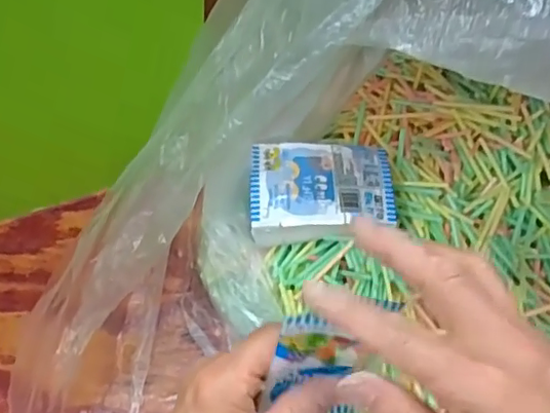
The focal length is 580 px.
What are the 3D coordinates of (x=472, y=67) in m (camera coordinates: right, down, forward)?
(0.084, -0.059, 0.251)

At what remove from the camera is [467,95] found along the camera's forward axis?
19.13 inches

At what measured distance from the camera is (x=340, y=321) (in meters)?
0.249

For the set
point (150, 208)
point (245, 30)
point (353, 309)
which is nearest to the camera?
point (353, 309)

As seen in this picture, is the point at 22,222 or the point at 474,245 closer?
the point at 474,245

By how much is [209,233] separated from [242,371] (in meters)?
0.165

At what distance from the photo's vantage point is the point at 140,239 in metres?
0.335

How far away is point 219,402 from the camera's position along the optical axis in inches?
11.06

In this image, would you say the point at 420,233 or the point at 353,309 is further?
the point at 420,233

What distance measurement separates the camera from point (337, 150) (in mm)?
442

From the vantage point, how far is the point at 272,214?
41.7cm

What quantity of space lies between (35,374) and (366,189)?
0.843 feet

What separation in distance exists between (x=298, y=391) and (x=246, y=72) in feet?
0.546

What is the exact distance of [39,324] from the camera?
329 mm

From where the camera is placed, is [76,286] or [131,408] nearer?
[76,286]

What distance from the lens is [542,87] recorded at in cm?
24.9

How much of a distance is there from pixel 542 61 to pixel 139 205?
0.215 m

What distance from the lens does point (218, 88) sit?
292 mm

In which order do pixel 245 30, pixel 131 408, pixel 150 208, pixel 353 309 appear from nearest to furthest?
1. pixel 353 309
2. pixel 245 30
3. pixel 150 208
4. pixel 131 408

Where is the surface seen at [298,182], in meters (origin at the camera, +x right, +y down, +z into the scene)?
(0.017, -0.018, 0.425)

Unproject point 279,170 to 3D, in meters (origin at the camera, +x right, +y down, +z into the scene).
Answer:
(0.003, -0.027, 0.432)

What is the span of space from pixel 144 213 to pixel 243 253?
11.7 centimetres

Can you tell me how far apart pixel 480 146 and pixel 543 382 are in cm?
26.8
